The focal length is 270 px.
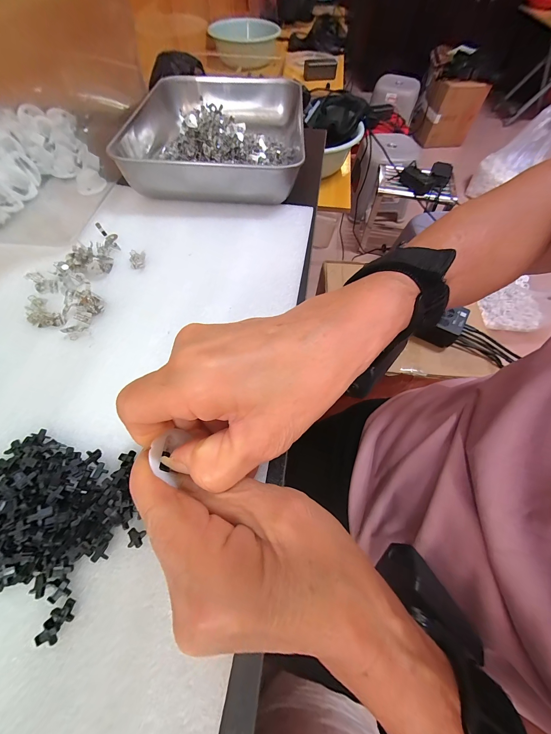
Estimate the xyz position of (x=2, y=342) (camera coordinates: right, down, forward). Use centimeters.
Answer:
(-21.8, -1.9, 21.6)

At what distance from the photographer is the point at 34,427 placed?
0.18m

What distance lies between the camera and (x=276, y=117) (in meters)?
0.39

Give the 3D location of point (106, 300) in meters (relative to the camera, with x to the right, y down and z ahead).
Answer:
(-0.149, -0.059, 0.238)

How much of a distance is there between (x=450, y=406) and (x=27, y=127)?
610 millimetres

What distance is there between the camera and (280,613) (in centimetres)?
9.9

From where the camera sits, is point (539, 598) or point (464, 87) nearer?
point (539, 598)

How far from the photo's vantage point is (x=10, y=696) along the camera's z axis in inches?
5.03

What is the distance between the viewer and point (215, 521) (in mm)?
117

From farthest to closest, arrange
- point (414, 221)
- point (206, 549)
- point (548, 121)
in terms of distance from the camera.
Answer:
point (548, 121)
point (414, 221)
point (206, 549)

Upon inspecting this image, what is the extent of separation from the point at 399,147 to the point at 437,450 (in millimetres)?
1614

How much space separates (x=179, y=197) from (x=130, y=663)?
371 mm

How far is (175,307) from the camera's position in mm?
237

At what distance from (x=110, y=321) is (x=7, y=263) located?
12.9 centimetres

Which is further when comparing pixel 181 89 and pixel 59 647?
pixel 181 89

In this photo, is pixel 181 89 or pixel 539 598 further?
pixel 181 89

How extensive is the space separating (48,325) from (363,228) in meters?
1.63

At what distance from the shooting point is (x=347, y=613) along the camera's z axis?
110mm

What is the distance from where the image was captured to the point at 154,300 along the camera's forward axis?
0.789ft

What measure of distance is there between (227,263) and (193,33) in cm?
164.6

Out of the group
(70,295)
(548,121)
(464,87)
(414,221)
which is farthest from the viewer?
(464,87)

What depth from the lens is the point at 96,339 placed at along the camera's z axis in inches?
8.62

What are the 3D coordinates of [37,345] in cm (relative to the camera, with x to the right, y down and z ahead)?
(-19.0, -1.7, 21.5)
